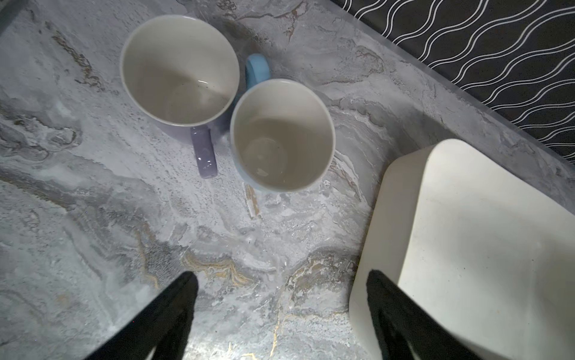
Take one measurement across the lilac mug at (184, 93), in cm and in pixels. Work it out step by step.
Physical span ≈ 8.6 cm
Edge pixels: (153, 122), (233, 49)
Span in the image = √((233 − 153)² + (122 − 49)²) = 108 px
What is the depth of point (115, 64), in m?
0.225
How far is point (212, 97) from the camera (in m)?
0.243
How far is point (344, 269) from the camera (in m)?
0.260
